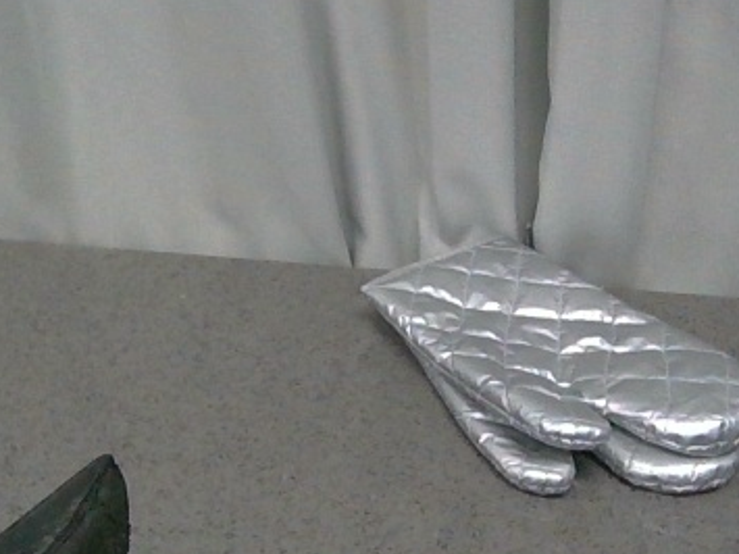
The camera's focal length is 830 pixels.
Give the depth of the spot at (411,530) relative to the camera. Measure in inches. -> 18.0 inches
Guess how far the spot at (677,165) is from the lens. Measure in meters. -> 0.629 meters
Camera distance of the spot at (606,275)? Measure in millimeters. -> 677 millimeters
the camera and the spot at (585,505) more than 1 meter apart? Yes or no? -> no
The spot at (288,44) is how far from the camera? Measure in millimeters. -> 620 millimeters
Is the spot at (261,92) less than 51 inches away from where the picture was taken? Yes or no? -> yes
